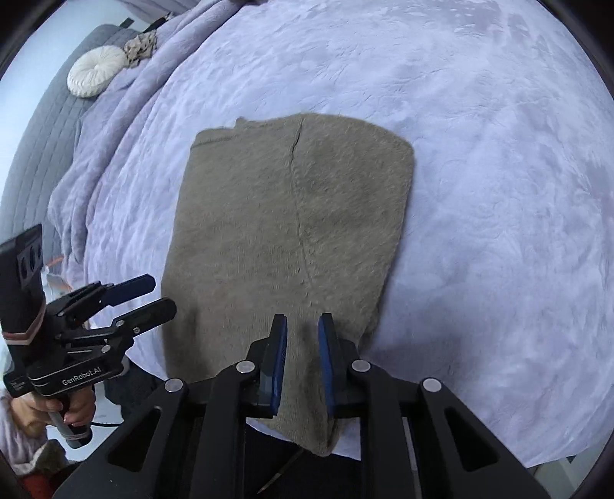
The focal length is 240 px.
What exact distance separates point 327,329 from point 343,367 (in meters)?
0.029

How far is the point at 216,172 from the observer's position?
0.214 meters

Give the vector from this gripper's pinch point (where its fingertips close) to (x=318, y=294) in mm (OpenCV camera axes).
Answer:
(10, -13, 28)

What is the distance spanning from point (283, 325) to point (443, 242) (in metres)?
0.121

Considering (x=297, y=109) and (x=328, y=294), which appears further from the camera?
(x=297, y=109)

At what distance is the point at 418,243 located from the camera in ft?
0.498

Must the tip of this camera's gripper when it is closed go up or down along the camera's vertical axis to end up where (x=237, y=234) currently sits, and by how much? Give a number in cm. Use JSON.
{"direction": "up", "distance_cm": 5.8}

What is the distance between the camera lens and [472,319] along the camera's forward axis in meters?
0.126

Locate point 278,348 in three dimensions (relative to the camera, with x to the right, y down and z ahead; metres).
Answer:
(-0.010, 0.038, 0.098)

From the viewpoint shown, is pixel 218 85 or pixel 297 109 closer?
pixel 297 109

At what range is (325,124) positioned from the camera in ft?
0.558

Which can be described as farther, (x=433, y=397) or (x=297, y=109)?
(x=297, y=109)

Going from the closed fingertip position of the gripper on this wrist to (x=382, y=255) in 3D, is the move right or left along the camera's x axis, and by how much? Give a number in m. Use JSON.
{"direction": "right", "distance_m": 0.053}

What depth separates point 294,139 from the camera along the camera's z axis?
0.584 ft

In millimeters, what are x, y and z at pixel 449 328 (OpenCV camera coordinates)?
(101, 46, 134)

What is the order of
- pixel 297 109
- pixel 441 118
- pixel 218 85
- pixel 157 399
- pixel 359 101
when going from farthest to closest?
pixel 218 85 > pixel 297 109 > pixel 359 101 > pixel 441 118 > pixel 157 399

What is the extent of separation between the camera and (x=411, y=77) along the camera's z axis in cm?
16.1

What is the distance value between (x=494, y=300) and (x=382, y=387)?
118 mm

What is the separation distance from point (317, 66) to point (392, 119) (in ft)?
0.424

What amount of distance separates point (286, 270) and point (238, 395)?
4.23 inches

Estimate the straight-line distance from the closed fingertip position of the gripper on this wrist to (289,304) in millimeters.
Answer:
36

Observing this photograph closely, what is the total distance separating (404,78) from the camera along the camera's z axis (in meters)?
0.165

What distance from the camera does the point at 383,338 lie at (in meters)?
0.154

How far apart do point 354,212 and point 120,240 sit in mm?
460

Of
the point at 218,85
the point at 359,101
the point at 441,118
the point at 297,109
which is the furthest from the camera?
the point at 218,85

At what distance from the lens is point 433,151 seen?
0.152m

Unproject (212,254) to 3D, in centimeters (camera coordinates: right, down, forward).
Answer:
(-7.9, -0.5, 19.9)
